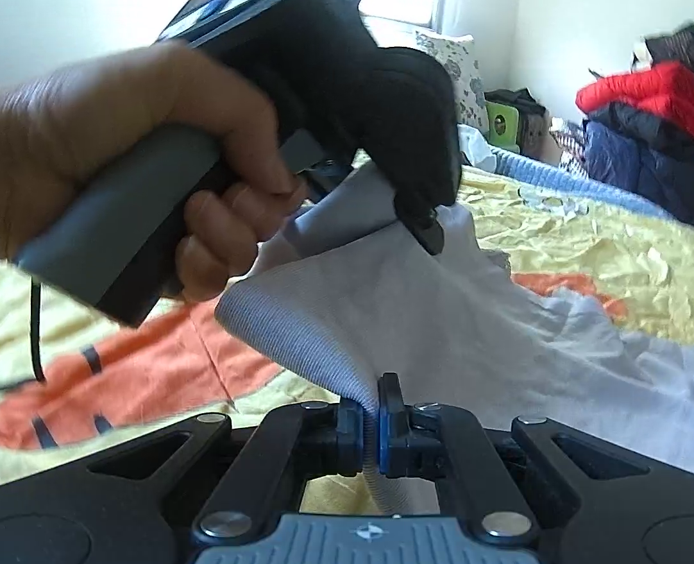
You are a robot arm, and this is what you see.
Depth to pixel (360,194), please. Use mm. about 231 millimeters
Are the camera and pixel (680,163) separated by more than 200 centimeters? no
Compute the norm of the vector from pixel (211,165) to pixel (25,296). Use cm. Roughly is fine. about 24 centimeters
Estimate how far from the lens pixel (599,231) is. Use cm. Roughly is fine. about 54 centimeters
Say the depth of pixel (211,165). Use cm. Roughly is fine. about 15 centimeters
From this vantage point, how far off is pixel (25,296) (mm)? about 296 millimeters
